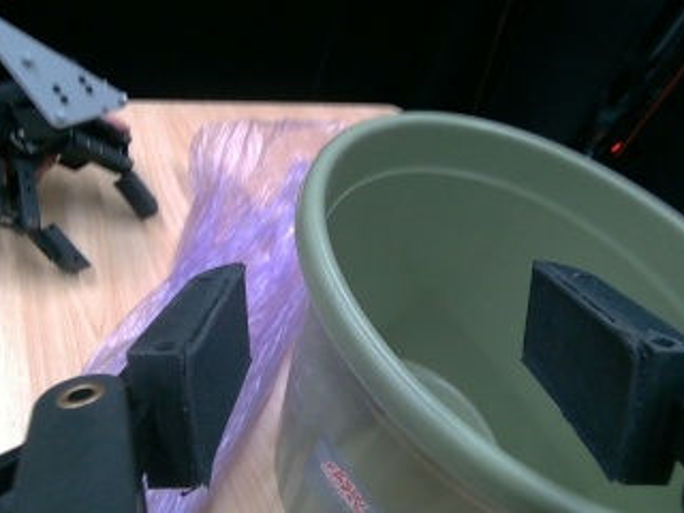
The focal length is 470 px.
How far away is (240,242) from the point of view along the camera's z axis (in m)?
0.391

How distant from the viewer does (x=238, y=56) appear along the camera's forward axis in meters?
1.274

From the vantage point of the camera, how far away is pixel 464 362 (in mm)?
314

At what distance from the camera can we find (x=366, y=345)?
12.6 cm

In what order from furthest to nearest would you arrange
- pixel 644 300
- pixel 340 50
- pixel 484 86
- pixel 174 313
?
pixel 484 86 → pixel 340 50 → pixel 644 300 → pixel 174 313

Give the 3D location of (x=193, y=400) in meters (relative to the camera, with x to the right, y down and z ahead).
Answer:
(-0.022, 0.022, 0.069)

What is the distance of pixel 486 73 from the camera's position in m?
1.574

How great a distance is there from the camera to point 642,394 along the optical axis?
70 millimetres

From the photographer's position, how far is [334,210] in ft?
0.733

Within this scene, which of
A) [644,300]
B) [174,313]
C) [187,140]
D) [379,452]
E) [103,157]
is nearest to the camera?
[174,313]

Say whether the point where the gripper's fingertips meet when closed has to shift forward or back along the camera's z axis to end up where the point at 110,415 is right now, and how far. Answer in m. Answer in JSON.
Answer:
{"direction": "back", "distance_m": 0.054}

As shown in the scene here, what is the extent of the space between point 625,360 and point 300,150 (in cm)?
43.0

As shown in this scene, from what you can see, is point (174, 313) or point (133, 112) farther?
point (133, 112)

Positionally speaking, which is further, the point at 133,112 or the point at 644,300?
the point at 133,112

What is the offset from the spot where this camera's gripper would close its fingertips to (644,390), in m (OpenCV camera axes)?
(0.036, 0.014, -0.043)

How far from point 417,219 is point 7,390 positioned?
10.47 inches

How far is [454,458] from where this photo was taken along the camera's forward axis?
112mm

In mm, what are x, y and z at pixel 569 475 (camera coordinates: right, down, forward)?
(124, 120, 251)

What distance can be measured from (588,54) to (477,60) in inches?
13.05

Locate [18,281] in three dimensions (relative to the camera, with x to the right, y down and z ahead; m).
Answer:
(-0.231, 0.018, 0.332)

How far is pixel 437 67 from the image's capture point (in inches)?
59.61

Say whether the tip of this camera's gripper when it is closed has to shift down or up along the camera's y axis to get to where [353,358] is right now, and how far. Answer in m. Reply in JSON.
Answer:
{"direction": "down", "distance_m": 0.021}

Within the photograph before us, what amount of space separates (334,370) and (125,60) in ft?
3.934

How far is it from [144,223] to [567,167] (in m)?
0.334

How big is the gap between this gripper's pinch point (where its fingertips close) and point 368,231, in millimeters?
148

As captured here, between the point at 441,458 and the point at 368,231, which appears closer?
the point at 441,458

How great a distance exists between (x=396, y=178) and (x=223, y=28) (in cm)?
113.8
